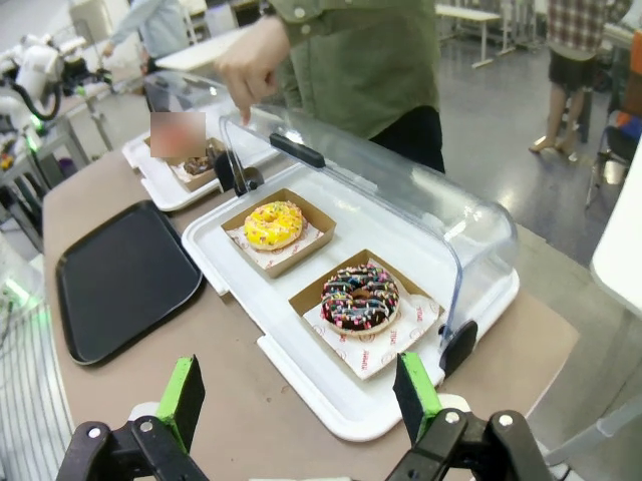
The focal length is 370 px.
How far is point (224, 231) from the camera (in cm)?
56.7
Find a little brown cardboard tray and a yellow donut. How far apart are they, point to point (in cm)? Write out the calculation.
Little brown cardboard tray: at (317, 234), depth ~ 53.7 cm
Yellow donut: at (275, 224), depth ~ 52.4 cm
Offset in the image plane ~ 6.2 cm
Depth offset = 53.7 - 52.4 = 1.3 cm
Distance = sqrt(offset in the image plane**2 + depth offset**2) = sqrt(6.2**2 + 1.3**2) = 6.3 cm
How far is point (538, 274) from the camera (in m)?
1.311
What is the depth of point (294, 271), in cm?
50.7
